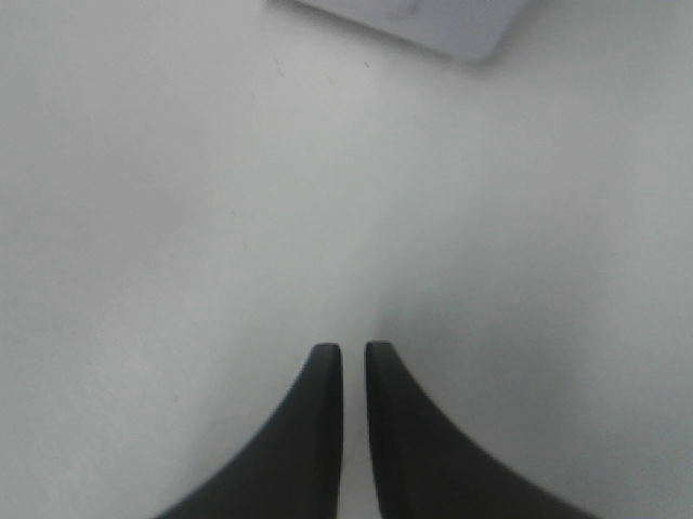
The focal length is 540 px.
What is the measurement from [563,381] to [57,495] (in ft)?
0.57

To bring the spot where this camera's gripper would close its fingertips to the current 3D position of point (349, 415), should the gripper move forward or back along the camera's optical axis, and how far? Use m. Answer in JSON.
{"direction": "forward", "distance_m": 0.067}

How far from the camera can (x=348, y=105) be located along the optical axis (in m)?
0.22

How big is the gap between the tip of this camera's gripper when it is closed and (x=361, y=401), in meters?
0.07

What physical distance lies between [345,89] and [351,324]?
0.10 meters

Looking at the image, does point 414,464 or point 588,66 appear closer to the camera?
point 414,464

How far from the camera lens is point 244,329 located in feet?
0.63

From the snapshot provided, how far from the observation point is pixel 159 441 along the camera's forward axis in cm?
18.0

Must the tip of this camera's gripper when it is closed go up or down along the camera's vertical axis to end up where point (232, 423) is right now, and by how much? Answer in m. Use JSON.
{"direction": "down", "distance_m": 0.031}

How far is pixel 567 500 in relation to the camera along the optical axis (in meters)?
0.19

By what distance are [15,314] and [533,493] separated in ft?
0.59

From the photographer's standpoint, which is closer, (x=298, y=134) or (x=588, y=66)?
(x=298, y=134)

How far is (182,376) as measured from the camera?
0.18 m

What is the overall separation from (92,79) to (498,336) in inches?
7.16

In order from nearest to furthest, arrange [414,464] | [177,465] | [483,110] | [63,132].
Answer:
[414,464] → [177,465] → [63,132] → [483,110]

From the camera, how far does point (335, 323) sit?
0.20 meters

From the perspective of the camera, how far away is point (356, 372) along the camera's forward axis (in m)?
0.19

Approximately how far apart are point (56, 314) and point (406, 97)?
15.3 centimetres

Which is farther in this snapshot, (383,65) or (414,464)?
(383,65)

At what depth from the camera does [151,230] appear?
19.7 centimetres

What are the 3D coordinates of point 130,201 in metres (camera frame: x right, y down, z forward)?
(-0.079, -0.014, 0.199)

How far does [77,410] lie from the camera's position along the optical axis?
0.589 feet

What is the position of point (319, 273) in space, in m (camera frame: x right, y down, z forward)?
(-0.010, 0.012, 0.199)

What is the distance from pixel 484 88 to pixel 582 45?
51 millimetres

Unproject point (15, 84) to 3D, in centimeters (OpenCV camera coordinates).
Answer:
(-12.5, -5.8, 20.6)

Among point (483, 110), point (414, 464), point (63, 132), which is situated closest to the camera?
point (414, 464)

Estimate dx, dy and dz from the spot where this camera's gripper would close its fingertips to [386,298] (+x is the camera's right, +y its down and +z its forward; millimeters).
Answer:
(14, -10, 79)
